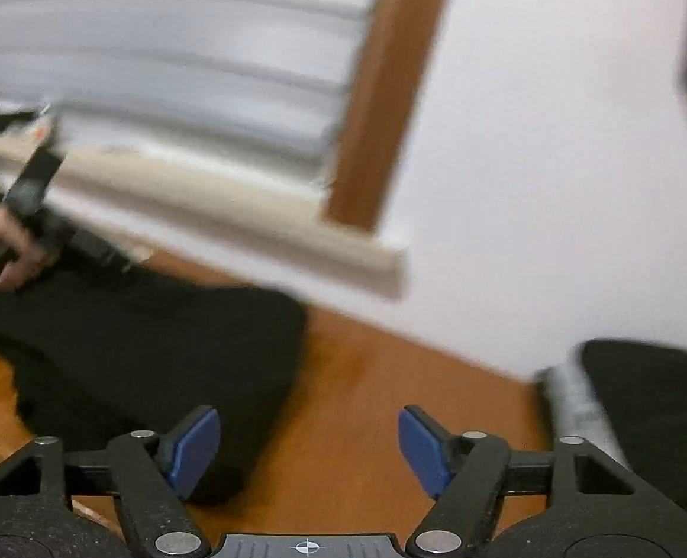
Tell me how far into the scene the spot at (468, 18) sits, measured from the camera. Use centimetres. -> ~46.8 centimetres
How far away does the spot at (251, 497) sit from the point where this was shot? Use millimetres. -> ~301 millimetres
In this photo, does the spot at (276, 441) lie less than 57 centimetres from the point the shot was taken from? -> yes
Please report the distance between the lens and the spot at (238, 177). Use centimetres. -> ~69.0 centimetres
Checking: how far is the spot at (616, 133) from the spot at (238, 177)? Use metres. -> ~0.562 metres
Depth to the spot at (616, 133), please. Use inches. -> ~18.6 inches
